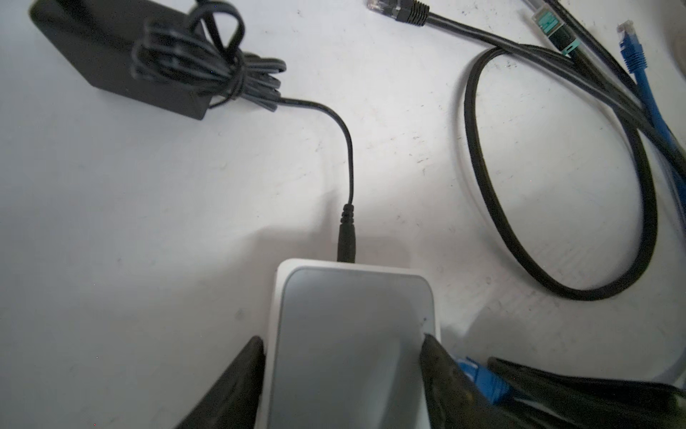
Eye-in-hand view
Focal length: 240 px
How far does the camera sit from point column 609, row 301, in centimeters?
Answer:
Approximately 15.7 cm.
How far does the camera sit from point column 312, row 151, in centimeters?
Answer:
Approximately 12.7 cm.
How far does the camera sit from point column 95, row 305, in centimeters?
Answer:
Approximately 9.0 cm.
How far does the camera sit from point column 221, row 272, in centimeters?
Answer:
Approximately 10.3 cm.
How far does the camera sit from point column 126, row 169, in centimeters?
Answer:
Approximately 10.3 cm.
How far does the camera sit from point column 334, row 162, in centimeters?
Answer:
Approximately 12.9 cm.
